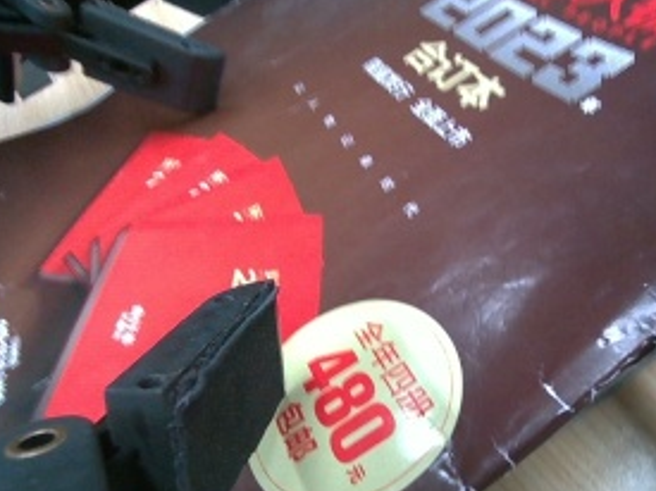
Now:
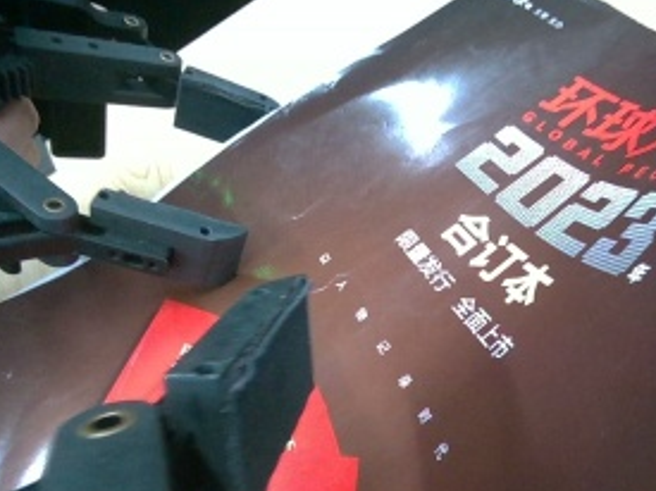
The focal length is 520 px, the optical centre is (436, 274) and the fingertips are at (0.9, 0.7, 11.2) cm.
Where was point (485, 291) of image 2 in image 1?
[441, 94]
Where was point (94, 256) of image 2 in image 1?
[83, 60]
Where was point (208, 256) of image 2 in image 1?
[189, 74]
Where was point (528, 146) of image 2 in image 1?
out of view
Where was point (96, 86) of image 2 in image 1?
out of view
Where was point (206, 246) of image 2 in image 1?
[187, 62]
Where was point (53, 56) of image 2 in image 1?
out of view
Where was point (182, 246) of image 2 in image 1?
[165, 59]
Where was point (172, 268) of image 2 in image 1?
[157, 83]
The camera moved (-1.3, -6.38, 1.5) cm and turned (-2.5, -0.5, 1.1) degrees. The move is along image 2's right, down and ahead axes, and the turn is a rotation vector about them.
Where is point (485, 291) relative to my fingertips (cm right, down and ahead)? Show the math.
Same point in image 1: (441, 94)
Lens distortion: small
Corrected for the turn = (441, 94) rotated by (2.5, 0.5, -1.1) degrees = (442, 68)
Parallax in y = 68 - 291 = -223 px
Pixels from centre = 68 - 274 = -206 px
Depth = (focal length · move down - pixels from centre · move ahead) / parallax = (520 · (-6.38) - (-206) · 1.5) / (-223) = (-3317.6 - (-309)) / (-223) = -3008.6 / (-223) = 13.5 cm
Right of the camera = (x - centre x) · depth / focal length = (485 - 436) · 13.5 / 520 = 1.3 cm
Down from the camera = (y - centre y) · depth / focal length = (291 - 274) · 13.5 / 520 = 0.4 cm
Offset = (right, down, depth) - fingertips = (1.3, 0.4, 13.5) - (0.9, 0.7, 11.2) = (0.4, -0.3, 2.3) cm
Is that point where the fingertips would close? no
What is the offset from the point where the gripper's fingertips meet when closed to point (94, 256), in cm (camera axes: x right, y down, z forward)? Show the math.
Same point in image 1: (83, 60)
Lens distortion: small
Corrected for the turn = (83, 60) rotated by (2.5, 0.5, -1.1) degrees = (79, 41)
Parallax in y = 41 - 256 = -215 px
Pixels from centre = 41 - 274 = -233 px
Depth = (focal length · move down - pixels from centre · move ahead) / parallax = (520 · (-6.38) - (-233) · 1.5) / (-215) = (-3317.6 - (-349.5)) / (-215) = -2968.1 / (-215) = 13.8 cm
Right of the camera = (x - centre x) · depth / focal length = (94 - 436) · 13.8 / 520 = -9.1 cm
Down from the camera = (y - centre y) · depth / focal length = (256 - 274) · 13.8 / 520 = -0.5 cm
Offset = (right, down, depth) - fingertips = (-9.1, -0.5, 13.8) - (0.9, 0.7, 11.2) = (-10.0, -1.2, 2.6) cm
Is that point where the fingertips would close? no
